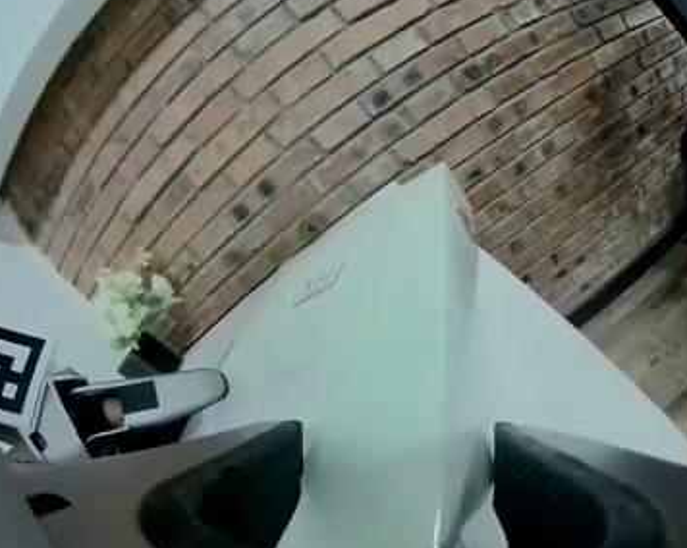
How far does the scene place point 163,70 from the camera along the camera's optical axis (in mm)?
506

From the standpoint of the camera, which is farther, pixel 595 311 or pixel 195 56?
pixel 595 311

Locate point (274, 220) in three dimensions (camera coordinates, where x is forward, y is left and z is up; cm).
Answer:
(65.1, 15.4, 11.8)

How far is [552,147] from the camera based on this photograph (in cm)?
57.6

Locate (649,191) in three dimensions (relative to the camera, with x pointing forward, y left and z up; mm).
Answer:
(613, -967, 273)

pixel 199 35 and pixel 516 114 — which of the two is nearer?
pixel 199 35

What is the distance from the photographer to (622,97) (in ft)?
1.648

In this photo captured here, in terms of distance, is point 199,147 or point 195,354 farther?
point 195,354

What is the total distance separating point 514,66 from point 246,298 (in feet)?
2.756

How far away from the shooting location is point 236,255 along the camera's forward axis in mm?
682

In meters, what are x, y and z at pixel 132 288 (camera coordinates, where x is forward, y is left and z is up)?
(0.591, 0.467, -0.031)

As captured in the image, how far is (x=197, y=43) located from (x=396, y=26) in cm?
40.4

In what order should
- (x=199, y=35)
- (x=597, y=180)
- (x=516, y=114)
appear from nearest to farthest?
(x=199, y=35), (x=516, y=114), (x=597, y=180)

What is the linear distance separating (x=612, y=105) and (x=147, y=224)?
48.24 inches

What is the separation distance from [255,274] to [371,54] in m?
0.548

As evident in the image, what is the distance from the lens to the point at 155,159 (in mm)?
583

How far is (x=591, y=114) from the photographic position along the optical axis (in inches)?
20.97

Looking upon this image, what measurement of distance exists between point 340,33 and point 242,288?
60.5cm

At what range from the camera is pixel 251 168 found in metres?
0.601

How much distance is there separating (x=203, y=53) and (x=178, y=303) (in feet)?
1.918

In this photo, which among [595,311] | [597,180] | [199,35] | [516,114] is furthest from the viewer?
[595,311]

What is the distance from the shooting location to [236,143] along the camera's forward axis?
57.8 centimetres

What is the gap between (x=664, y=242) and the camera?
0.675 m
